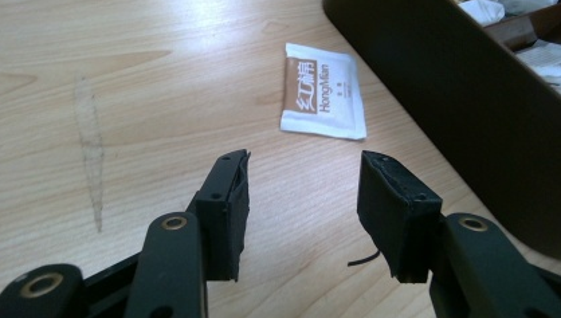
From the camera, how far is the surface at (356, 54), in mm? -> 202 mm
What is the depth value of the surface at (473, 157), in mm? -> 154 mm
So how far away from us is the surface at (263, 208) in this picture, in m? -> 0.139 m
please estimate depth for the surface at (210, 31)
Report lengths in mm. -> 191 mm
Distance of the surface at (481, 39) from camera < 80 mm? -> No
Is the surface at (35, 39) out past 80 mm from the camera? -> Yes
